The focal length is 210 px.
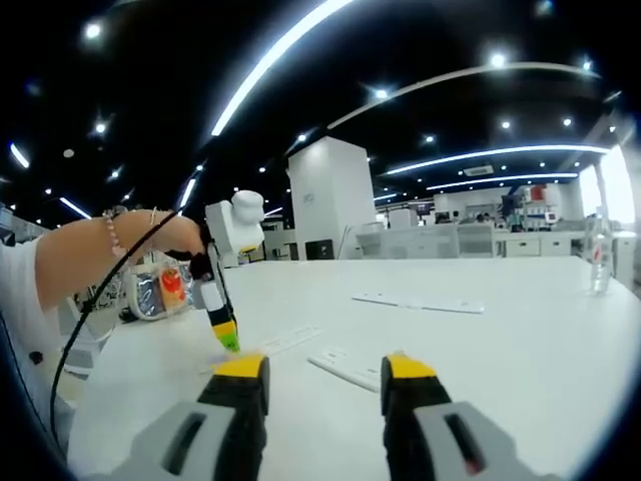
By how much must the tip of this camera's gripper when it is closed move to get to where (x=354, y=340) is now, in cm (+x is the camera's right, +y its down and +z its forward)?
(3.4, 6.5, 15.7)

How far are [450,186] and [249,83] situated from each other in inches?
210.71

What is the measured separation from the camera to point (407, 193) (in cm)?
485.8

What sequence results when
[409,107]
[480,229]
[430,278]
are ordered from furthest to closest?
[409,107] > [480,229] > [430,278]

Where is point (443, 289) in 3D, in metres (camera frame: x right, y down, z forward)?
(0.287, 0.077, 0.440)

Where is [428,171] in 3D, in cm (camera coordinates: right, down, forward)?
(268.8, -216.6, 458.3)

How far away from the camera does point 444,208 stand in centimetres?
487.5

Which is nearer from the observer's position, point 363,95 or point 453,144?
point 363,95

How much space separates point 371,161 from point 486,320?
4.625 m

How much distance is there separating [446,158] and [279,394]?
5.027 m

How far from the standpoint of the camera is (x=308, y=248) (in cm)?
306.9

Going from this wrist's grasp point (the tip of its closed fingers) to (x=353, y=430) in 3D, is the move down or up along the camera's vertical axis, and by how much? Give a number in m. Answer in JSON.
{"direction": "down", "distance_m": 0.080}

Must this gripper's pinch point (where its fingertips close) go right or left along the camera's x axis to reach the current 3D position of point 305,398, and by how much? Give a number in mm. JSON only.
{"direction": "left", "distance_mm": 27}

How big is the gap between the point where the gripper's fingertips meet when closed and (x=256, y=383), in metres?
0.064

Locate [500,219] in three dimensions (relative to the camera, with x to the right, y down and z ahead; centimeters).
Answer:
(498.3, -103.3, 429.0)

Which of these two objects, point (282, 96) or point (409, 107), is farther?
point (409, 107)

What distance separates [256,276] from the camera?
106.9cm

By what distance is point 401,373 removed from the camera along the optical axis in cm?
8.4

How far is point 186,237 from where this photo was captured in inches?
7.93

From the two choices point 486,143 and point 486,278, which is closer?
point 486,278

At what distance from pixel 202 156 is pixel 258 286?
11.551 ft

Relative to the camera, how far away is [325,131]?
2946mm

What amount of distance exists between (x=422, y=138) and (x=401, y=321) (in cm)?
415.2

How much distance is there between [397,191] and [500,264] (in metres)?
4.774

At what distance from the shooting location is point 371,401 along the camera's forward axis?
155 mm

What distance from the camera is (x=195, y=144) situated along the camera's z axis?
2633 millimetres

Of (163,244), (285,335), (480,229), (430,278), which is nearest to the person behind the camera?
(163,244)
